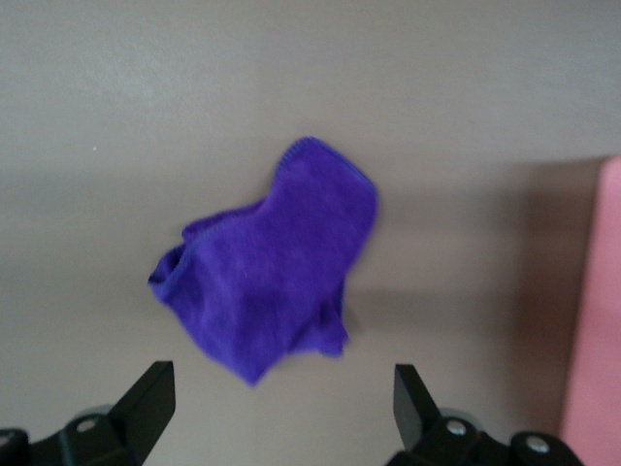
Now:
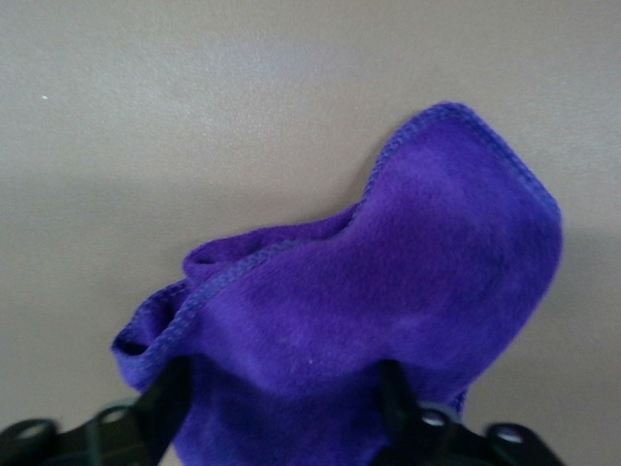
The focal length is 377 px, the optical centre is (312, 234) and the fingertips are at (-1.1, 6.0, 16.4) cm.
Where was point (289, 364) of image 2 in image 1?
[236, 279]
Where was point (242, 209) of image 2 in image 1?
[208, 201]
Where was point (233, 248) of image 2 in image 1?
[206, 222]
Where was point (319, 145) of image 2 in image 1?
[243, 162]
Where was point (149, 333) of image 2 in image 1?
[167, 272]
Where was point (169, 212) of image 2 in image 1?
[170, 204]
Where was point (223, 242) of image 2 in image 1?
[202, 220]
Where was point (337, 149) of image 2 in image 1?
[252, 164]
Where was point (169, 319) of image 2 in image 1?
[176, 263]
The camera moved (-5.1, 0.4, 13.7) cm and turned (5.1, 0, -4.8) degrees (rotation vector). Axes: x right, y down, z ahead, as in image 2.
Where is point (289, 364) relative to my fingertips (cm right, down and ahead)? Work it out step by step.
Match in image 1: (236, 279)
Lens distortion: small
With the camera's turn undone = (236, 279) rotated by (-5.1, 0, 4.8) degrees = (230, 307)
Disparity in x = 230 - 289 = -59 px
Pixels from centre = 230 - 312 = -82 px
Depth = (focal length × move right - pixels from centre × move ahead) / disparity = (377 × (-5.1) - (-82) × 13.7) / (-59) = (-1922.7 - (-1123.4)) / (-59) = -799.3 / (-59) = 13.5 cm
Right of the camera = (x - centre x) × depth / focal length = (289 - 312) × 13.5 / 377 = -0.8 cm
Down from the camera = (y - centre y) × depth / focal length = (364 - 234) × 13.5 / 377 = 4.7 cm
Offset = (right, down, depth) - fingertips = (-0.8, 4.7, 13.5) - (-1.1, 6.0, 16.4) = (0.3, -1.3, -2.9) cm
Would the fingertips close on that exact spot? maybe
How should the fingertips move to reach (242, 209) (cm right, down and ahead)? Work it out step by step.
Match in image 1: (208, 201)
Lens distortion: small
With the camera's turn undone = (208, 201) rotated by (-5.1, 0, 4.8) degrees = (210, 226)
Disparity in x = 210 - 242 = -32 px
Pixels from centre = 210 - 312 = -102 px
Depth = (focal length × move right - pixels from centre × move ahead) / disparity = (377 × (-5.1) - (-102) × 13.7) / (-32) = (-1922.7 - (-1397.4)) / (-32) = -525.3 / (-32) = 16.4 cm
Right of the camera = (x - centre x) × depth / focal length = (242 - 312) × 16.4 / 377 = -3.0 cm
Down from the camera = (y - centre y) × depth / focal length = (209 - 234) × 16.4 / 377 = -1.1 cm
Offset = (right, down, depth) - fingertips = (-3.0, -1.1, 16.4) - (-1.1, 6.0, 16.4) = (-1.9, -7.1, 0.0) cm
Would the fingertips close on that exact spot? no
